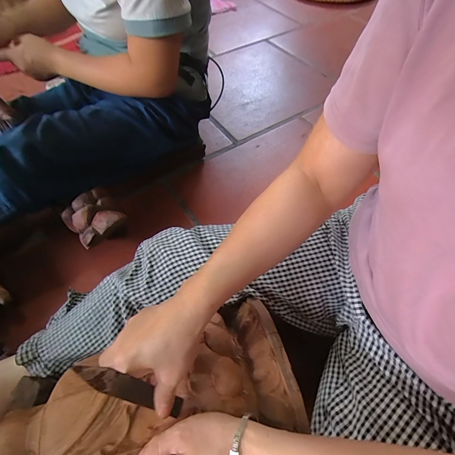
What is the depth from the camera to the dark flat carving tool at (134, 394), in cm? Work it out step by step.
Edge pixels: (72, 369), (182, 407)
Real span across the line of sight ≈ 11.1 cm
Span in the image = √((182 − 72)² + (407 − 369)²) = 116 px
Focal length ≈ 270 px
Depth = focal length × real span ÷ span in the image = 270 × 11.1 ÷ 116 = 25.8 cm
